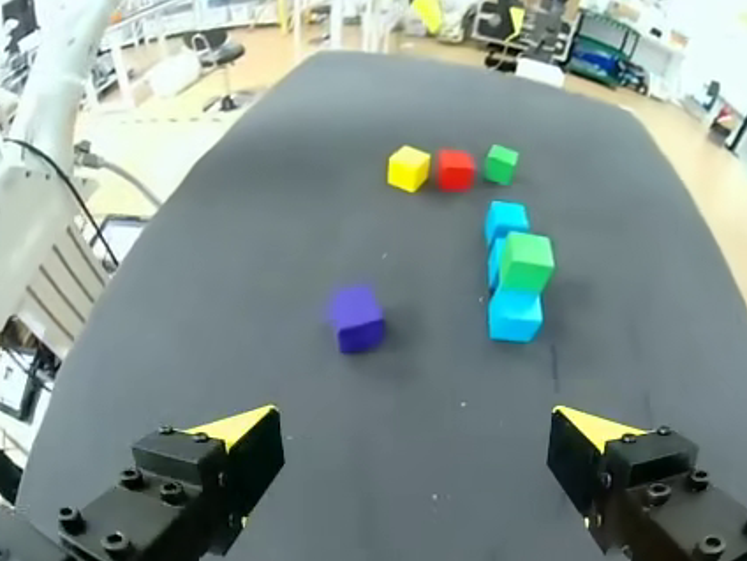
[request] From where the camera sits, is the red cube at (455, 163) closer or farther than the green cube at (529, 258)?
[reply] farther
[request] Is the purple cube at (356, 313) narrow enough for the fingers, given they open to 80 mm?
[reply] yes
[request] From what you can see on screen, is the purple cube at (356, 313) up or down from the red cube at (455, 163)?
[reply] down
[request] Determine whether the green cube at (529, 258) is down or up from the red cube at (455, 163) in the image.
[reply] down
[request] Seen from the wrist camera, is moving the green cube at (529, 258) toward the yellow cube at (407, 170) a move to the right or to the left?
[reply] left
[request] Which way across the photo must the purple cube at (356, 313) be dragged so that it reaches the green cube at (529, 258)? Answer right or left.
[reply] right
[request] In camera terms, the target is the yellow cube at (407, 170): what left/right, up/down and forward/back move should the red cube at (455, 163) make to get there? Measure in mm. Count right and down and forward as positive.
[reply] (-46, 11, -10)
